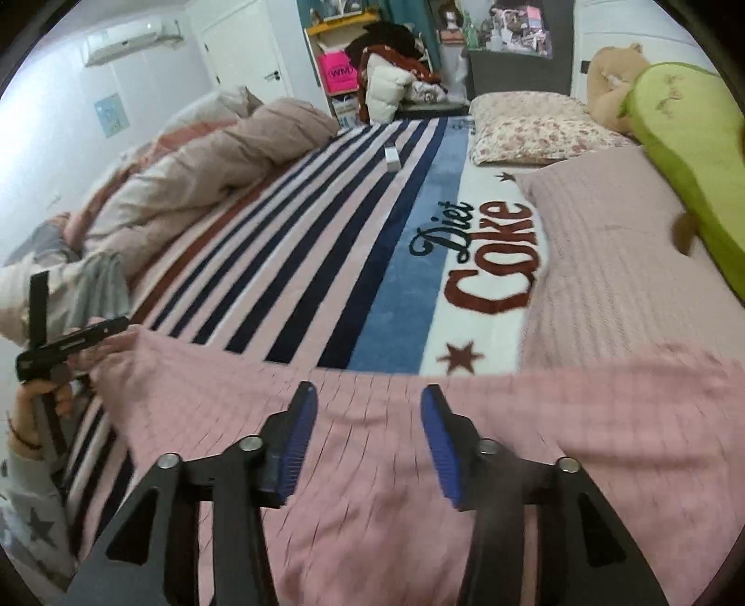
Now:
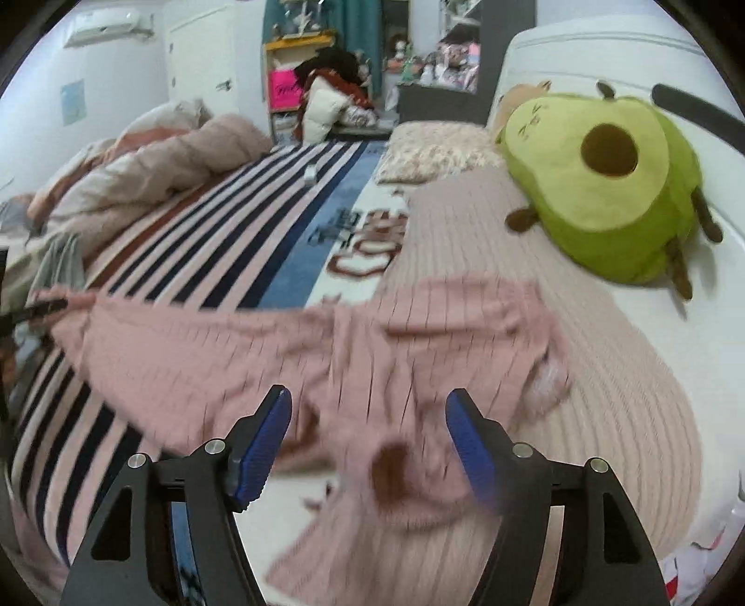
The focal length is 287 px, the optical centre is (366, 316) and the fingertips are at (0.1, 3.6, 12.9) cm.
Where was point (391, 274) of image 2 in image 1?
[544, 310]
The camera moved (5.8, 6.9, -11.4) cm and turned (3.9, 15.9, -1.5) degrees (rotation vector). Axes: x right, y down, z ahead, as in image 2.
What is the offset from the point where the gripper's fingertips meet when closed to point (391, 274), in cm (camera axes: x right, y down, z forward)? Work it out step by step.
In image 1: (544, 310)
Lens distortion: large, but it mostly cancels out here
With the camera's turn undone = (544, 310) rotated by (-3.9, -15.9, 1.5) degrees = (448, 332)
Parallax in y = 332 − 274 = 58 px
Pixels from centre = 332 − 316 = 16 px
Depth = (focal length × move down − pixels from centre × move ahead) ÷ parallax = (287 × 6.9 − 16 × (-11.4)) ÷ 58 = (1980.3 − (-182.4)) ÷ 58 = 2162.7 ÷ 58 = 37.3 cm
Right of the camera ≈ 3.3 cm
Down from the camera ≈ -5.6 cm
Offset = (right, down, depth) − fingertips = (3.3, -5.6, 37.3) − (0.1, 3.6, 12.9) = (3.2, -9.2, 24.4) cm
Between the fingers? no
